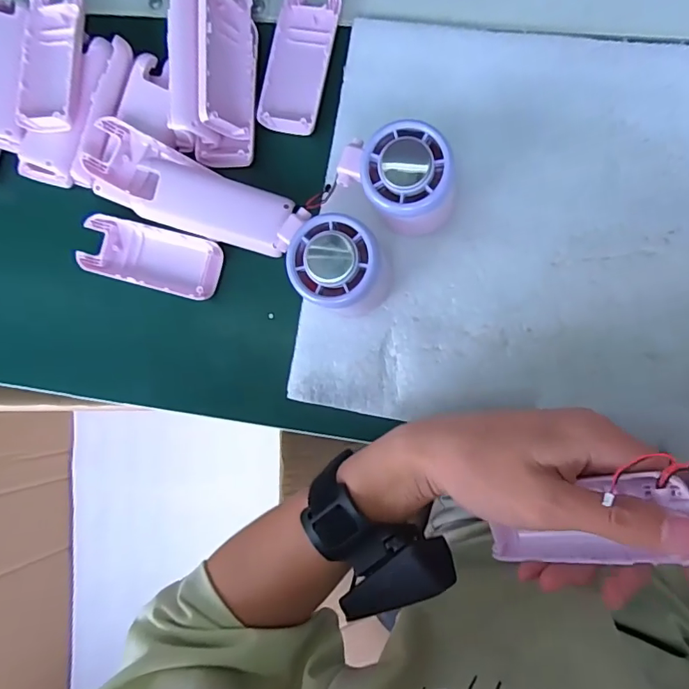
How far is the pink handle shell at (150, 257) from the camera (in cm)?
35.8
